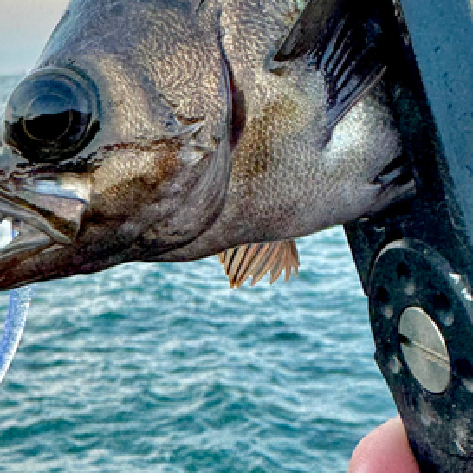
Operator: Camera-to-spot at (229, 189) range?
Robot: 204 millimeters.
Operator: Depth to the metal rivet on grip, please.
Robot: 201 millimeters.
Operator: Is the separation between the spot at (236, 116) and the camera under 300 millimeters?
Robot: Yes.
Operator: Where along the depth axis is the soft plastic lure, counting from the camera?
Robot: 205 millimeters.
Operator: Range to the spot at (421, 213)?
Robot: 200 millimeters.
